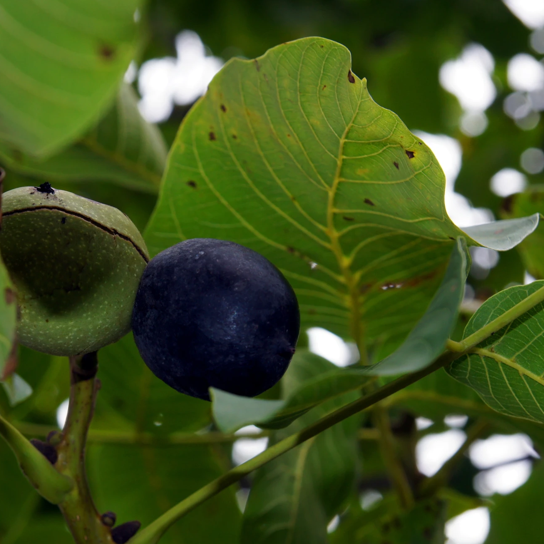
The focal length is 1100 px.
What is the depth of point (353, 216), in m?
0.308
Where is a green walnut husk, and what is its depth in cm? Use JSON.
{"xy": [69, 269], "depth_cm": 29.6}
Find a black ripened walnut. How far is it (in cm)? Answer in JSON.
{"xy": [215, 318], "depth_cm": 28.6}
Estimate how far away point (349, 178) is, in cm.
29.3
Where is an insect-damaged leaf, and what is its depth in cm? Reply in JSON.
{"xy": [313, 188], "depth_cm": 30.2}
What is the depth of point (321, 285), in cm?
34.4
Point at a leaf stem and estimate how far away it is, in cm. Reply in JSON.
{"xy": [252, 465], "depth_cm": 31.0}
